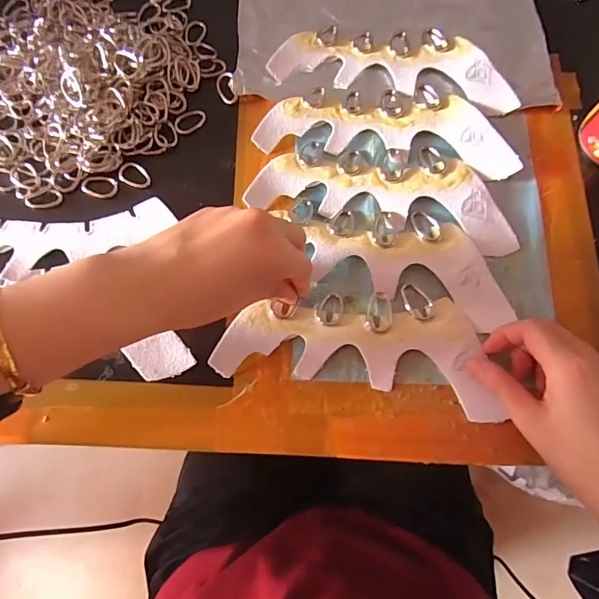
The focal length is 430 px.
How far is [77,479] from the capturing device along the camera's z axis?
0.98m

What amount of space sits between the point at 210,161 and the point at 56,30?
0.19 m

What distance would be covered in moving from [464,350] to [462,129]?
0.19m

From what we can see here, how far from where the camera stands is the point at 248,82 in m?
0.39

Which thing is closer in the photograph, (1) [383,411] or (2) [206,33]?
(1) [383,411]

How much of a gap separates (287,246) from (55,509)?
1.02 metres

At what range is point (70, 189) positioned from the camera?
35.6 centimetres

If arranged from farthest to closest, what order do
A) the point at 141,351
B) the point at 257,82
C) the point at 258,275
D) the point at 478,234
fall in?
the point at 257,82, the point at 478,234, the point at 141,351, the point at 258,275

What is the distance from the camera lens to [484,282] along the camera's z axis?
33.5 centimetres

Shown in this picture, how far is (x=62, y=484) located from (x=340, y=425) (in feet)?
3.11

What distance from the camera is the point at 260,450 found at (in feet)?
0.99

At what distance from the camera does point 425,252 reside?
13.46 inches

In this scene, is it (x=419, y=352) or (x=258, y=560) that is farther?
(x=258, y=560)

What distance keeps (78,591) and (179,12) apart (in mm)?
1073

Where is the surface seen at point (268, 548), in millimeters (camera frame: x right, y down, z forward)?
(-29, 233, 401)

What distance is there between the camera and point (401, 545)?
423mm

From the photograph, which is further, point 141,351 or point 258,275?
point 141,351

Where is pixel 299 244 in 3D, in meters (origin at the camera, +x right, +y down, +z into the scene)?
(0.000, -0.037, 0.291)

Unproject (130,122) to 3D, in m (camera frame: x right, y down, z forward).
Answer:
(-0.142, -0.149, 0.361)

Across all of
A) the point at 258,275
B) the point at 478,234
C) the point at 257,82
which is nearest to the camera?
the point at 258,275

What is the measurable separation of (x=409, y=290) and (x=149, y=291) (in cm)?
19.7

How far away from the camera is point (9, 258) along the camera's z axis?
1.101 feet

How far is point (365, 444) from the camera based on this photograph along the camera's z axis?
11.95 inches
